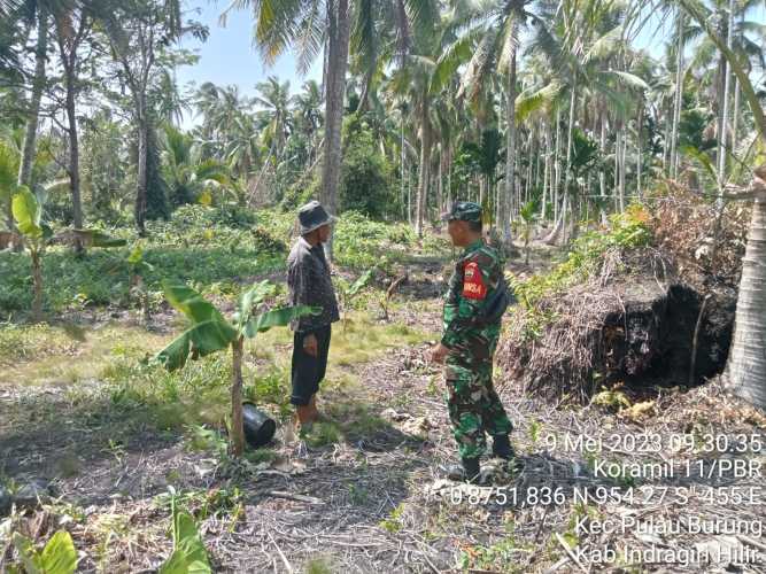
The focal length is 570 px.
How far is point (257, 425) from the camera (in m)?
4.39
